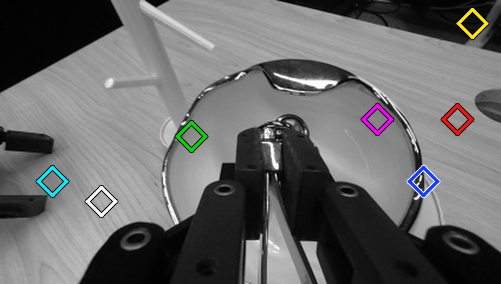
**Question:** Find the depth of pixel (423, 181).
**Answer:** 0.112 meters

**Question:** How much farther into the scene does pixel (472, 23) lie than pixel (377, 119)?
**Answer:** 1.189 meters

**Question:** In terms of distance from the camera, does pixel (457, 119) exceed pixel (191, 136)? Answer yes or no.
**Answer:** yes

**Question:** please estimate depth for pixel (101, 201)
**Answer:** 0.239 meters

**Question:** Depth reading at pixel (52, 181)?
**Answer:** 0.262 meters

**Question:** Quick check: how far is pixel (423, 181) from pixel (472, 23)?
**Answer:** 1.736 meters

